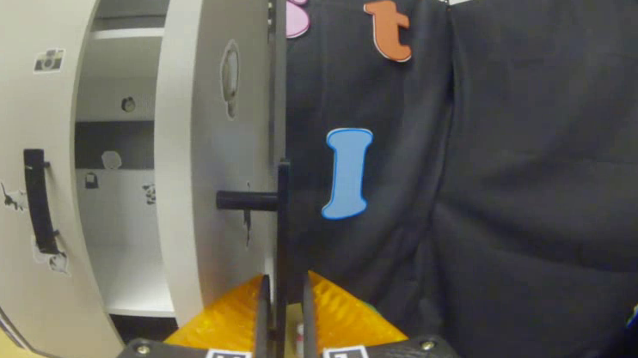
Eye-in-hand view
How far from the camera would you say pixel (104, 215) is (inches)? Tell me briefly. -> Roughly 16 inches.
Compute the depth of pixel (322, 104) in camera coordinates. (in inches) Tell me briefly. -> I'd estimate 25 inches.
Estimate the camera's range to pixel (459, 39). (in inches) Tell me briefly. -> Depth: 28 inches.
